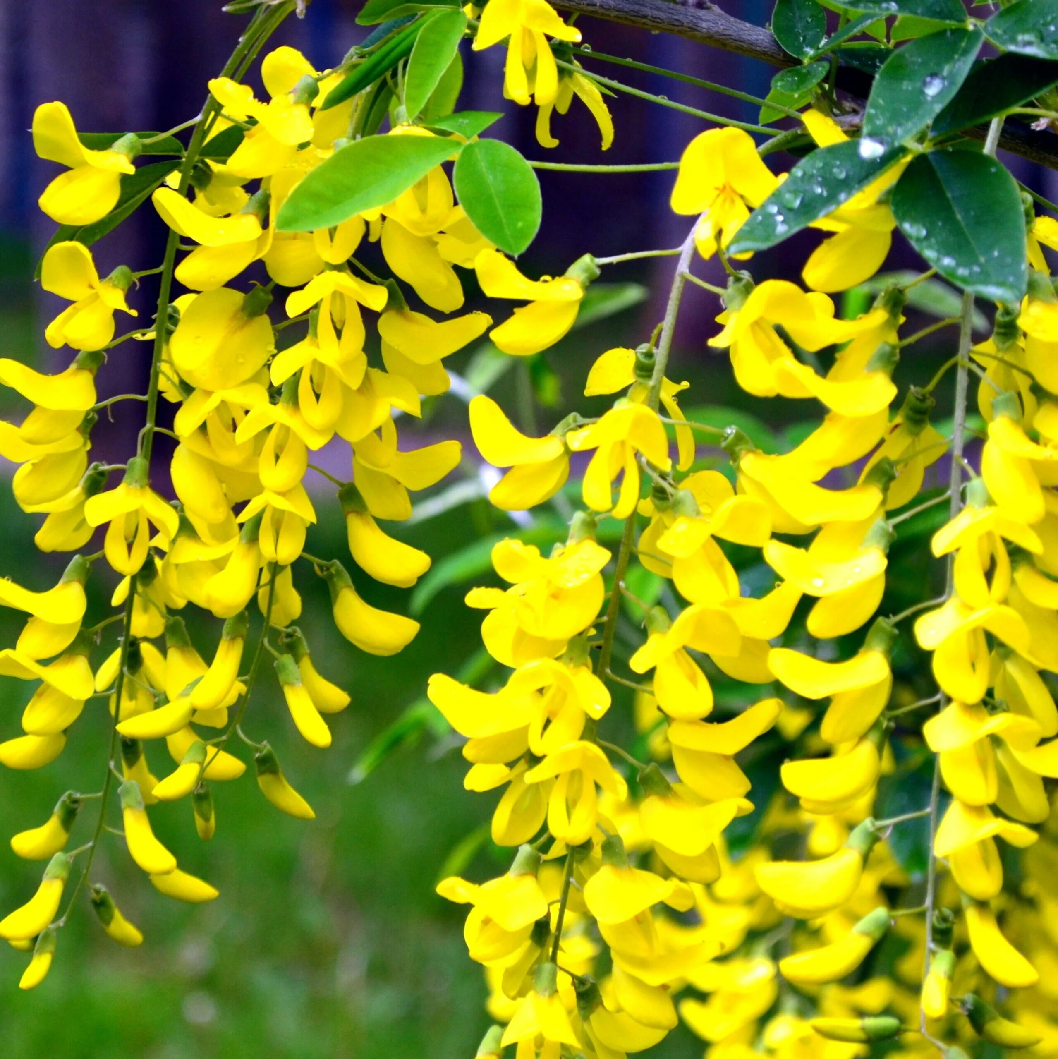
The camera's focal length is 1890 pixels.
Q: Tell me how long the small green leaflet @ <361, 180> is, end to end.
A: about 36 mm
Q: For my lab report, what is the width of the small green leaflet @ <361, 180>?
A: about 13 mm
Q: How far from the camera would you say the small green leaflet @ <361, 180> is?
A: about 352 mm
